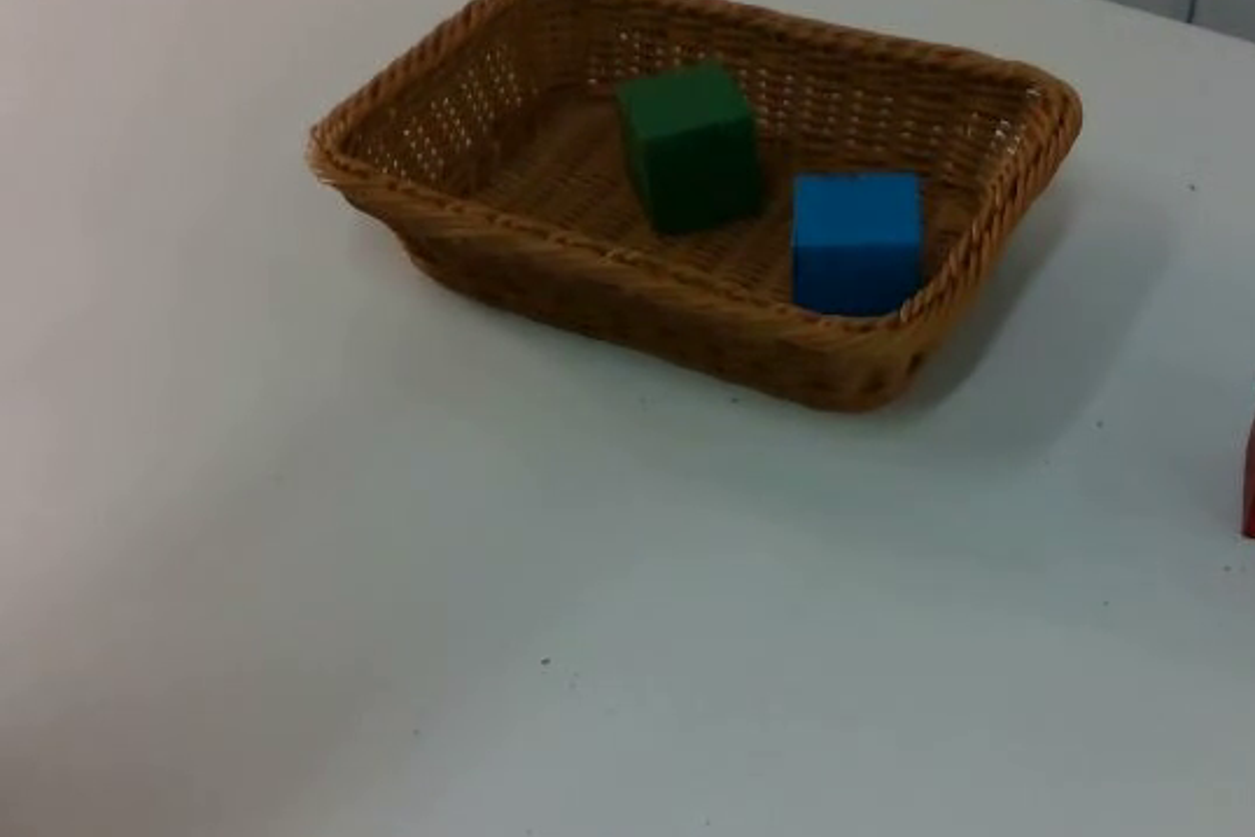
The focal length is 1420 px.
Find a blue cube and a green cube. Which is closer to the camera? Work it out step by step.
Blue cube: pixel (857, 222), depth: about 54.8 cm
Green cube: pixel (686, 117), depth: about 60.6 cm
Compare the depths: 54.8 < 60.6
Answer: blue cube
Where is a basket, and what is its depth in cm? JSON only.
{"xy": [479, 143], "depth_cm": 67.5}
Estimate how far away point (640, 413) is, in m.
0.578
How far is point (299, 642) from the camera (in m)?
0.510
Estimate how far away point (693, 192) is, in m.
0.625
